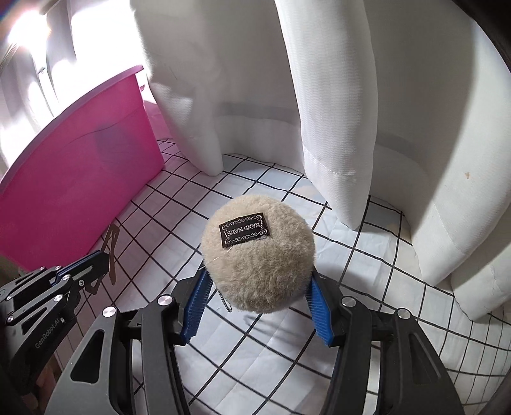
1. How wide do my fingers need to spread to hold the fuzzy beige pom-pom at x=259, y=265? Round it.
roughly 6 centimeters
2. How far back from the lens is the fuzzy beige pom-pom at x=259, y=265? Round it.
Approximately 9 centimeters.
